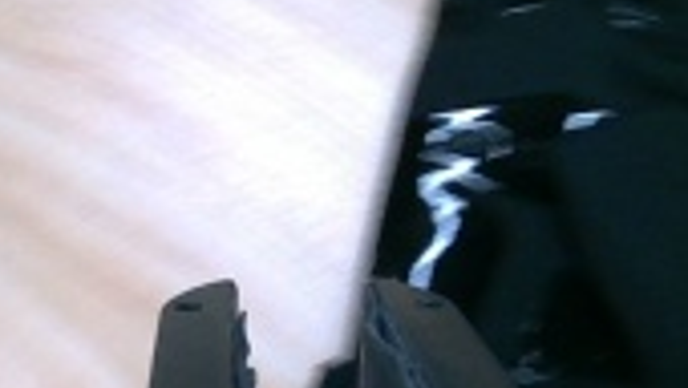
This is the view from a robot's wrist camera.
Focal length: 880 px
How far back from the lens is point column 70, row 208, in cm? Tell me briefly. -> The distance between the lens and point column 70, row 208 is 21.4 centimetres.
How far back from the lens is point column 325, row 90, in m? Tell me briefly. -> The depth of point column 325, row 90 is 0.230 metres.
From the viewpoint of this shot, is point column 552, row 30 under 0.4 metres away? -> Yes
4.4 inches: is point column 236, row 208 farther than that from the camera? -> Yes
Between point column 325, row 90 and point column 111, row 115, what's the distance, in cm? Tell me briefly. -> The straight-line distance between point column 325, row 90 and point column 111, row 115 is 5.6 centimetres.
